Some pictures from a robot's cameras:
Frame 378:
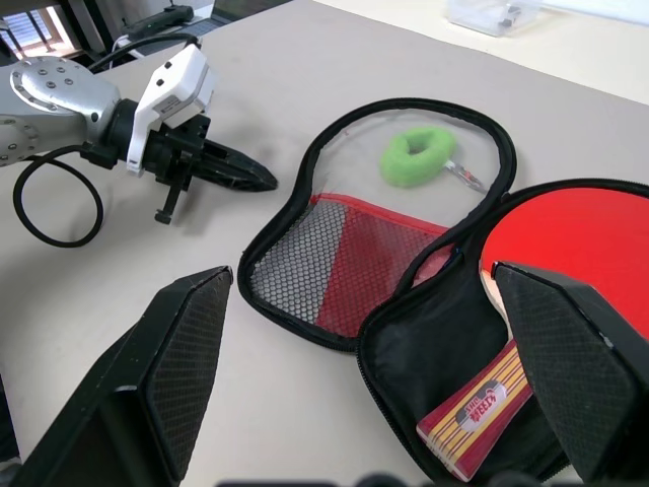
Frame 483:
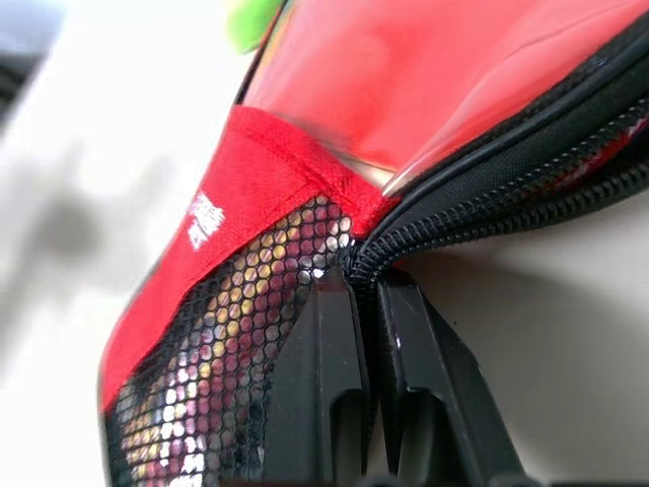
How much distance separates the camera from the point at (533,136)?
2.6 in
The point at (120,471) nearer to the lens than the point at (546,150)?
no
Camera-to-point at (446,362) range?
2.5 in
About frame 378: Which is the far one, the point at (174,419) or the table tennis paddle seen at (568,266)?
the table tennis paddle seen at (568,266)
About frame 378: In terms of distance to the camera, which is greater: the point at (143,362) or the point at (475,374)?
the point at (475,374)
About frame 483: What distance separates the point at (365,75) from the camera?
4.6 in
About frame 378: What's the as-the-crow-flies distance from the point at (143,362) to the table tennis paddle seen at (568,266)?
10.8 in
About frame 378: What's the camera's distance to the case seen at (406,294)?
10.4 in
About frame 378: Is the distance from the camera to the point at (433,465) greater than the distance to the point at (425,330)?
no
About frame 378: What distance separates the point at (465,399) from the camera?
8.6 in
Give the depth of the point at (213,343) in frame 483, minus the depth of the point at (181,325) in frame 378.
1.5 in
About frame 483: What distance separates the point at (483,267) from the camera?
3.6 in
